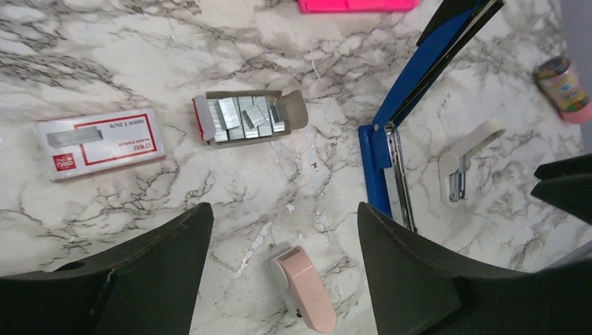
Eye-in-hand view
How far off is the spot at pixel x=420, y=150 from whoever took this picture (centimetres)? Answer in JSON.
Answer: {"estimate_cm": 35.5}
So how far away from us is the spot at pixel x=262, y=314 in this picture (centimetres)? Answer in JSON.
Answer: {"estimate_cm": 25.0}
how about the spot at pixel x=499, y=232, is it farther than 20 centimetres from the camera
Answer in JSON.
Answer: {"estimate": true}
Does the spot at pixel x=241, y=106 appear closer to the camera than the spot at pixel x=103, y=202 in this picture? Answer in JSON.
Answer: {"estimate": false}
